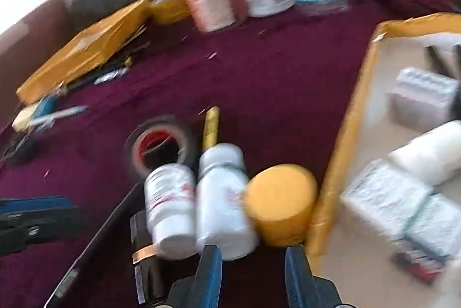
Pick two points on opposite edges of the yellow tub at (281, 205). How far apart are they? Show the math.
True span ≈ 5.0 cm
Edge pixels: (266, 243), (290, 164)
Apparent span = √((290 − 266)² + (243 − 164)²) = 83 px
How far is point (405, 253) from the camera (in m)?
0.138
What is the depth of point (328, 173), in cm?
21.5
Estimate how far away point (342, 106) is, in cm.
25.6
